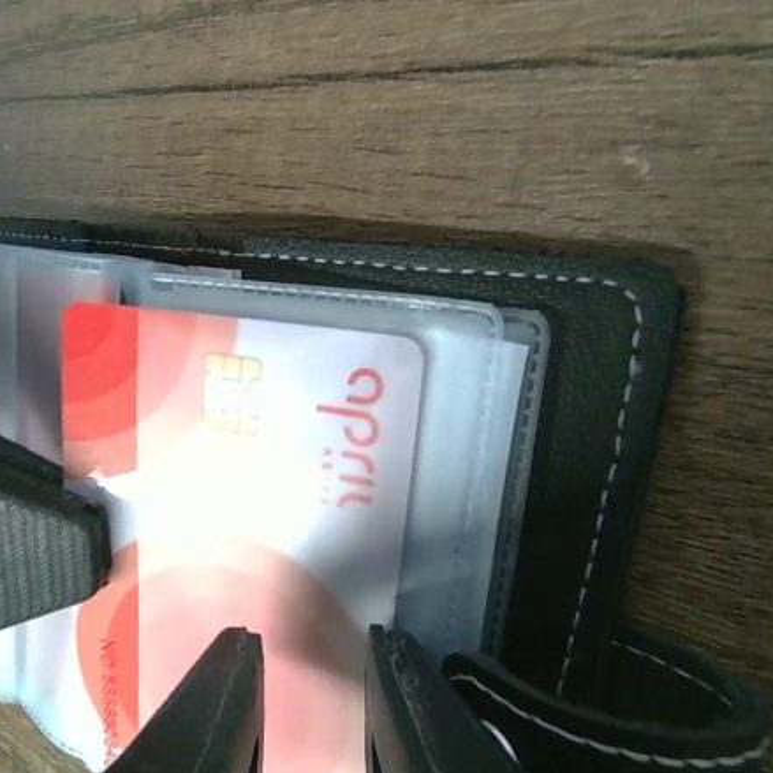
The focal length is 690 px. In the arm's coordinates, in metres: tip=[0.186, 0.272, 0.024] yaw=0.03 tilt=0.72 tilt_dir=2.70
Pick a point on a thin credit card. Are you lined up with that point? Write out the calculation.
Thin credit card: pixel (247, 441)
Going straight down, the gripper lands at: (333, 659)
Gap right in the picture ≈ -0.012 m
Gap up in the picture ≈ 0.031 m
Picture right, in the arm's axes = (cos(yaw), sin(yaw)) = (cos(0.03), sin(0.03)) = (1.000, 0.030)
Picture up, in the arm's axes = (-sin(yaw), cos(yaw)) = (-0.030, 1.000)
Move = gap right × picture right + gap up × picture up = -0.012 × (1.000, 0.030) + 0.031 × (-0.030, 1.000) = (-0.013, 0.031) m
New position = tip + move = (0.186, 0.272) + (-0.013, 0.031) = (0.173, 0.303) m
Length of the move = √((-0.013)² + 0.031²) = 0.034 m
Lined up (within 0.02 m)? 0.034 ≥ 0.02, so no
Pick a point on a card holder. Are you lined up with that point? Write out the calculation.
Card holder: pixel (608, 312)
Going straight down, the gripper lands at: (333, 659)
Gap right in the picture ≈ 0.033 m
Gap up in the picture ≈ 0.049 m
Picture right, in the arm's axes = (cos(yaw), sin(yaw)) = (cos(0.03), sin(0.03)) = (1.000, 0.030)
Picture up, in the arm's axes = (-sin(yaw), cos(yaw)) = (-0.030, 1.000)
Move = gap right × picture right + gap up × picture up = 0.033 × (1.000, 0.030) + 0.049 × (-0.030, 1.000) = (0.032, 0.050) m
New position = tip + move = (0.186, 0.272) + (0.032, 0.050) = (0.218, 0.322) m
Length of the move = √(0.032² + 0.050²) = 0.059 m
Lined up (within 0.02 m)? 0.059 ≥ 0.02, so no
